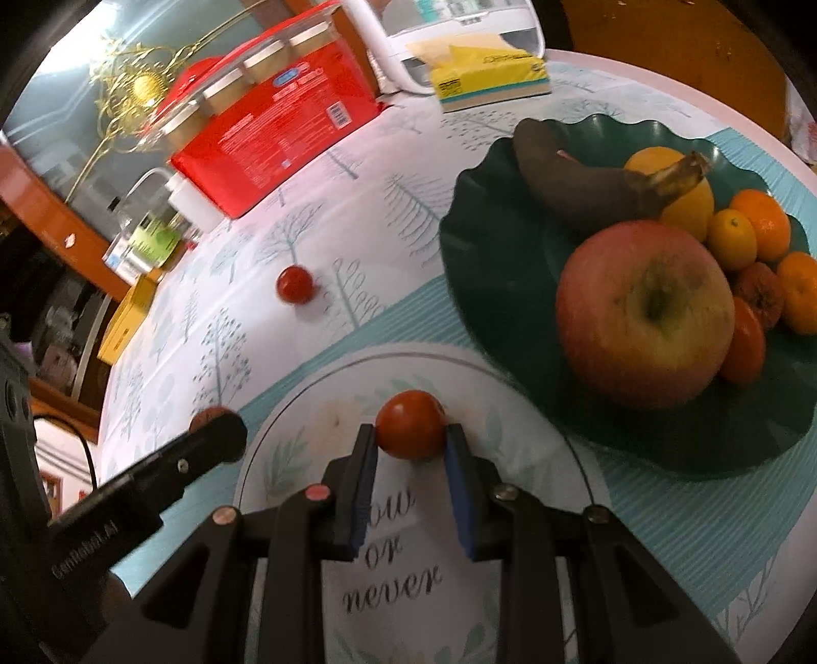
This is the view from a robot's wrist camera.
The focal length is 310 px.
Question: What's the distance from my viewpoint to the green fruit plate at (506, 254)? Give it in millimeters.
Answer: approx. 147 mm

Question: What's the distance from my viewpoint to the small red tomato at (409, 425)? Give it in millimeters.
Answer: approx. 113 mm

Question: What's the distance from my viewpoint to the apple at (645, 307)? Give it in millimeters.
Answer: approx. 66 mm

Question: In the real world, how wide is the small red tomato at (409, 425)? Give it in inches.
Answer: approx. 1.1 in

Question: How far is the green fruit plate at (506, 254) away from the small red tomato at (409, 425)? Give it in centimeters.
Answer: approx. 9.7 cm

